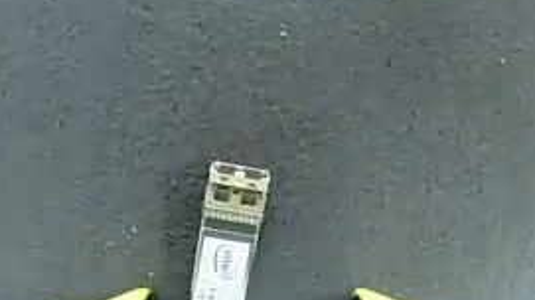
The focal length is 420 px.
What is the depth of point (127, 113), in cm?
10.2
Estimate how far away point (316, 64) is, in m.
0.104
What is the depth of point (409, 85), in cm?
10.5
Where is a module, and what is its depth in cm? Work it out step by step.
Position in the image: (226, 291)
Edge pixels: (194, 265), (249, 274)
Apparent size = √((249 − 194)² + (274 − 265)²) = 56 px
Real size ≈ 1.3 cm
Depth = focal length × real size ÷ apparent size = 420 × 1.3 ÷ 56 = 9.8 cm
